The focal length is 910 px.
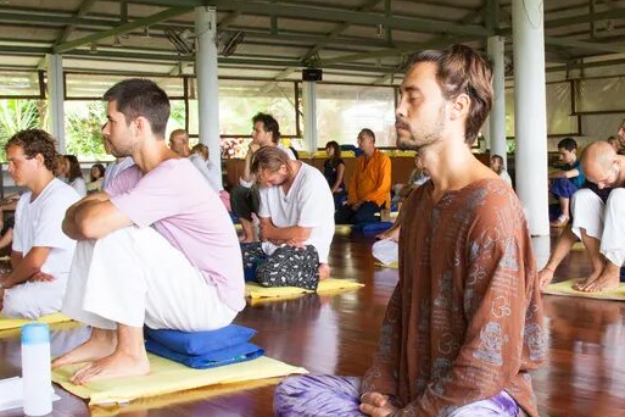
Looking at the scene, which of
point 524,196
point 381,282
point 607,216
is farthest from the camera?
point 524,196

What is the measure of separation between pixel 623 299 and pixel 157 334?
2.22 meters

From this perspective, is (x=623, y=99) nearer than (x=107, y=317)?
No

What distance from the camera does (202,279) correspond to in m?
3.03

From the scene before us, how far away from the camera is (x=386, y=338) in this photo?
1998mm

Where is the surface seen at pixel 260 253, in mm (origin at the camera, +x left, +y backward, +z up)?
(289, -5179, -251)

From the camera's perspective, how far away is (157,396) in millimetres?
2769

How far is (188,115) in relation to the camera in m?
17.1

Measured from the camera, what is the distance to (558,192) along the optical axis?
8587mm

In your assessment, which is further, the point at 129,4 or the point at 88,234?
the point at 129,4

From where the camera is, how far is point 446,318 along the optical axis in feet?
5.85

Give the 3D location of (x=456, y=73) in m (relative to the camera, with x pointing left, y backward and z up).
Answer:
(-0.29, -1.81, 0.27)

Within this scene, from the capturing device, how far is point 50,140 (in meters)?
3.96

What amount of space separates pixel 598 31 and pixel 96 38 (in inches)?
338

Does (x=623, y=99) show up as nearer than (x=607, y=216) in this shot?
No

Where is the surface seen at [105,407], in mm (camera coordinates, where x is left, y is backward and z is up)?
(589, -2671, -572)

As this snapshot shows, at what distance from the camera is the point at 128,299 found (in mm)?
2845

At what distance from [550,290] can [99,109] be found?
13760 mm

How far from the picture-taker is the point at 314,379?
2173 mm

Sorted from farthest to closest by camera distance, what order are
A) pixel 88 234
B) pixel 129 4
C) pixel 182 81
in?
pixel 182 81 → pixel 129 4 → pixel 88 234

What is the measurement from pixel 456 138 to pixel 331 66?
16.2 m

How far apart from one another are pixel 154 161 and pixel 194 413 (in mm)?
820

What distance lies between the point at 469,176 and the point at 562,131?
17735 mm
